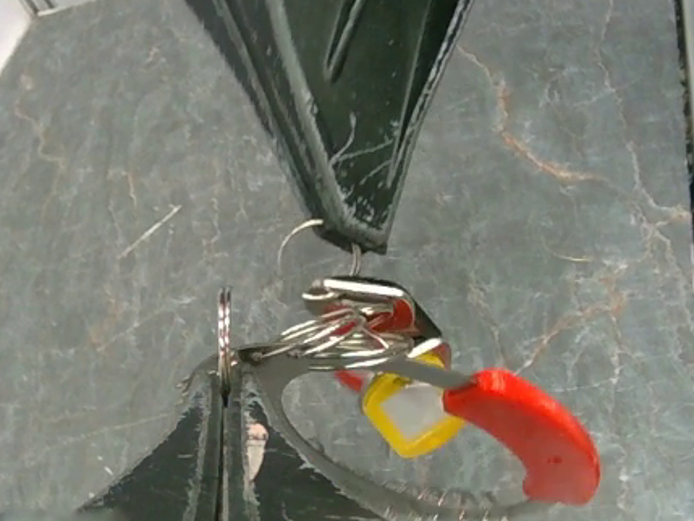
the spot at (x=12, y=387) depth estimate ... 20 inches
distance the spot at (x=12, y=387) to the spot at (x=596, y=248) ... 17 inches
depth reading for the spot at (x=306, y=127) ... 6 inches
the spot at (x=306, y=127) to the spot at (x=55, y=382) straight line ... 17 inches
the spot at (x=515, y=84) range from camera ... 22 inches
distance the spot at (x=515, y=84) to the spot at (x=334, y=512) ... 21 inches
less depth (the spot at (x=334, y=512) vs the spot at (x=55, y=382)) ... the spot at (x=334, y=512)
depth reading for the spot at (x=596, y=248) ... 18 inches
